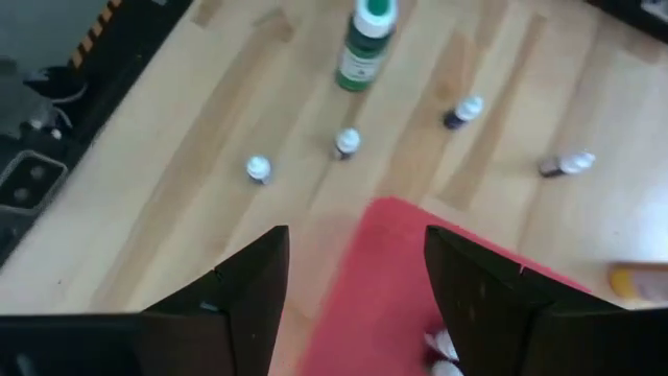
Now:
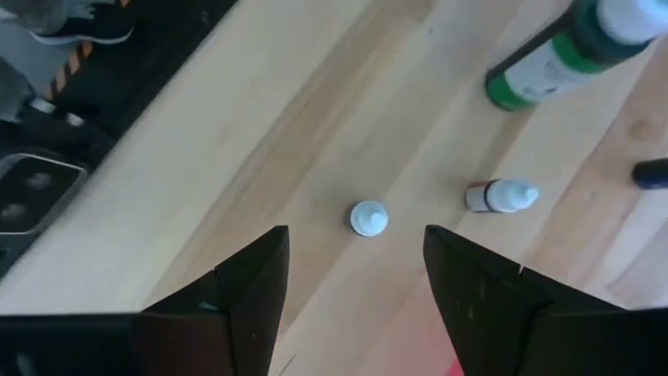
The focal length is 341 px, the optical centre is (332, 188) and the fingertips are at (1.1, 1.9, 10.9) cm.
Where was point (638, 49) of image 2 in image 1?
[384, 40]
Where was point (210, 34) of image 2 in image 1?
[146, 67]
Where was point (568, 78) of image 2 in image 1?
[363, 64]
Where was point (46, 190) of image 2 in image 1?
[42, 180]
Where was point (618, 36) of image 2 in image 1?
[367, 34]
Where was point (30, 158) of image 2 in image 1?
[30, 157]
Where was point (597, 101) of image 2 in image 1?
[411, 77]
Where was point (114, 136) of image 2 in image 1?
[84, 144]
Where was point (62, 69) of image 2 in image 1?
[44, 108]
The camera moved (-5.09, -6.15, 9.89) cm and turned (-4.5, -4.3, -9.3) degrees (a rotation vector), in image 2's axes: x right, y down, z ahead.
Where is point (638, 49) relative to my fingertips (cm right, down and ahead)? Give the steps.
Match in image 1: (384, 40)
Lens distortion: small
Without the rotation = (384, 40) rotated by (4.5, 4.3, 9.3) degrees = (440, 17)
Parallax in x = 440 - 638 = -198 px
Pixels from centre = 440 - 332 = 108 px
Depth = (focal length × move right - pixels from centre × move ahead) / parallax = (341 × (-5.09) - 108 × 9.89) / (-198) = (-1735.69 - 1068.12) / (-198) = -2803.81 / (-198) = 14.2 cm
Right of the camera ≈ 12.9 cm
Down from the camera ≈ -5.9 cm
From the fingertips = (right, down, depth) - fingertips = (12.9, -5.9, 14.2) - (1.1, 1.9, 10.9) = (11.8, -7.8, 3.3) cm
Between the fingers? no
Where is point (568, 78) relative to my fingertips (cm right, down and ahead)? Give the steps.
Match in image 1: (363, 64)
Lens distortion: small
Without the rotation = (363, 64) rotated by (4.5, 4.3, 9.3) degrees = (413, 40)
Parallax in x = 413 - 568 = -155 px
Pixels from centre = 413 - 332 = 81 px
Depth = (focal length × move right - pixels from centre × move ahead) / parallax = (341 × (-5.09) - 81 × 9.89) / (-155) = (-1735.69 - 801.09) / (-155) = -2536.78 / (-155) = 16.4 cm
Right of the camera ≈ 11.5 cm
Down from the camera ≈ -5.3 cm
From the fingertips = (right, down, depth) - fingertips = (11.5, -5.3, 16.4) - (1.1, 1.9, 10.9) = (10.4, -7.2, 5.5) cm
Between the fingers? no
